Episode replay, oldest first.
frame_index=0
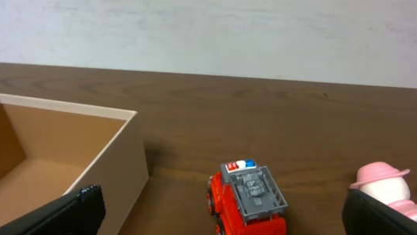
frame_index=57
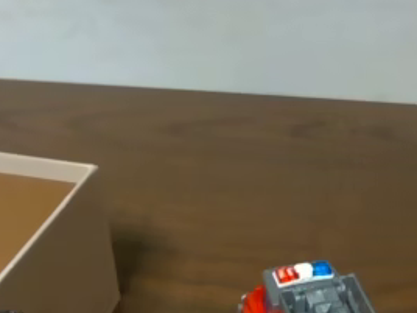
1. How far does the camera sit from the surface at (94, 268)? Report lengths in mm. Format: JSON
{"estimate_mm": 298}
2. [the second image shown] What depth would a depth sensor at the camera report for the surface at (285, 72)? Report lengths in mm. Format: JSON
{"estimate_mm": 598}
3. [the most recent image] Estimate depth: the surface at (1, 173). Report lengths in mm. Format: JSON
{"estimate_mm": 309}
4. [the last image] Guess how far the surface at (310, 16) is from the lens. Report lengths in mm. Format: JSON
{"estimate_mm": 561}
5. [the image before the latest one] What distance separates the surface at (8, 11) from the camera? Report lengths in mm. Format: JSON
{"estimate_mm": 599}
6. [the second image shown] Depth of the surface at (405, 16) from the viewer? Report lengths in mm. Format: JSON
{"estimate_mm": 544}
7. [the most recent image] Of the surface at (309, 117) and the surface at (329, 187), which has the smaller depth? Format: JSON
{"estimate": "surface at (329, 187)"}
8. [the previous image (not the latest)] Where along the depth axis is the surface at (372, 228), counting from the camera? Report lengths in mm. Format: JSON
{"estimate_mm": 76}
